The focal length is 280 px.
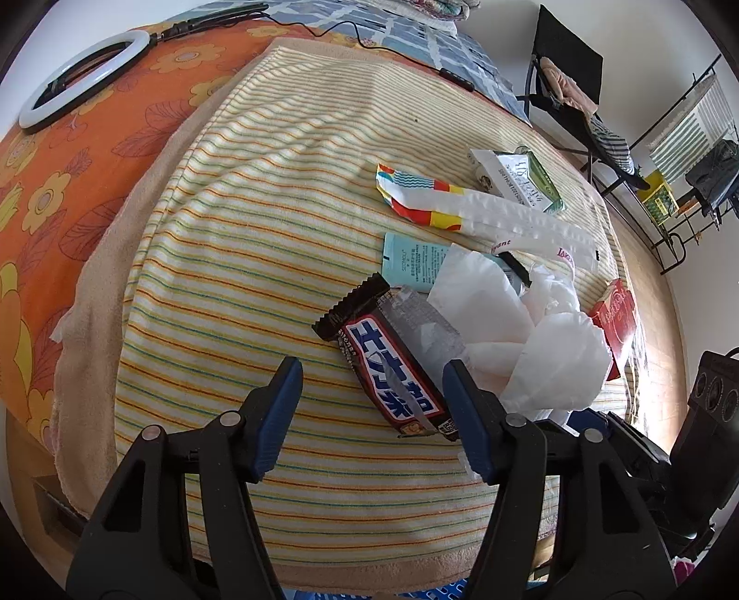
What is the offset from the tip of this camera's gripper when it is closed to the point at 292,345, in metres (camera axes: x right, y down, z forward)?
(-0.038, -0.008, 0.004)

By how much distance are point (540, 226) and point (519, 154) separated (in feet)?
0.302

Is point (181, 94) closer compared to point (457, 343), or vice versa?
point (457, 343)

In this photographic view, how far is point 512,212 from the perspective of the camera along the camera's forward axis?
0.625ft

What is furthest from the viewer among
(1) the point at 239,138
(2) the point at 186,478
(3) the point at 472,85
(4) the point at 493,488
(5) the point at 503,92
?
(5) the point at 503,92

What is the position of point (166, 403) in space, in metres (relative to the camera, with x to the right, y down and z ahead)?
(-0.096, 0.053, 0.101)

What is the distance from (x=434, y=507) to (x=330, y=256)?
0.159 metres

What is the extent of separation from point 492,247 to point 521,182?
85mm

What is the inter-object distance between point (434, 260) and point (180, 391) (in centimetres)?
16.2

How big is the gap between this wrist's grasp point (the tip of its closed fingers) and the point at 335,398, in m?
0.025

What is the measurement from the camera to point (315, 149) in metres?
0.186

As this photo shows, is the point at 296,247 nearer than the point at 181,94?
Yes

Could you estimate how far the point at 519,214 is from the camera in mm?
190

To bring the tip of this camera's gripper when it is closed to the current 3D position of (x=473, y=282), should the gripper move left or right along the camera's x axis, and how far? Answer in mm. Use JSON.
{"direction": "right", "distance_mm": 51}

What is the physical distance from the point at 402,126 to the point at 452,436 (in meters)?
0.248

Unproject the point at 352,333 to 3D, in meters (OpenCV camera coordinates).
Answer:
(-0.009, 0.019, 0.133)

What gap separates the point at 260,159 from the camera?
0.169 m

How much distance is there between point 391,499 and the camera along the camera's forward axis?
0.398 feet

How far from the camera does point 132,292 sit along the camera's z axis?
108 mm

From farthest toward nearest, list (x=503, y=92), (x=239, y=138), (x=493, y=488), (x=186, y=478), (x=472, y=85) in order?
(x=503, y=92) → (x=472, y=85) → (x=239, y=138) → (x=493, y=488) → (x=186, y=478)

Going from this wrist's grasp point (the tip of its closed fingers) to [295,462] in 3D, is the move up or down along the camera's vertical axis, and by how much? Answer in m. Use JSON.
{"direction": "down", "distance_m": 0.047}

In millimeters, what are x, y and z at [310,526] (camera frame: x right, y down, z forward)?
(-30, 116, 103)

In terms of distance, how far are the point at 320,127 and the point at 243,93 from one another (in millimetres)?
88

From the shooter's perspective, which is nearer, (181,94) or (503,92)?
(181,94)

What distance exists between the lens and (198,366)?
0.114 meters

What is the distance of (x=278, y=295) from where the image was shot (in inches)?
5.54

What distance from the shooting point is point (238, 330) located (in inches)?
4.99
